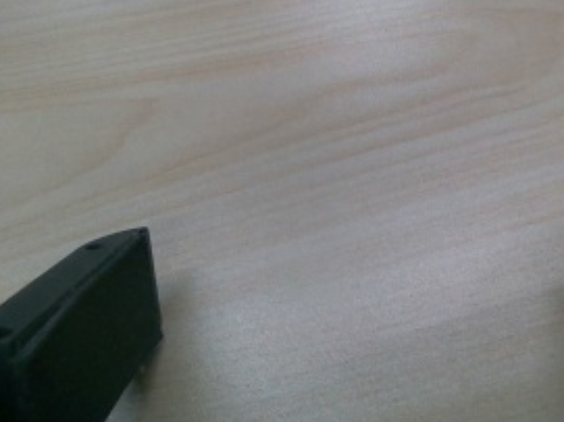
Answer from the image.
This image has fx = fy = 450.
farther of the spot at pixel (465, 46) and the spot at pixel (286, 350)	The spot at pixel (465, 46).
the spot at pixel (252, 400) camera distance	9.5 cm.
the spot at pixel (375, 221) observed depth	11.0 cm.
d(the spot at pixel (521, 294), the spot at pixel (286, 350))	5.5 cm.
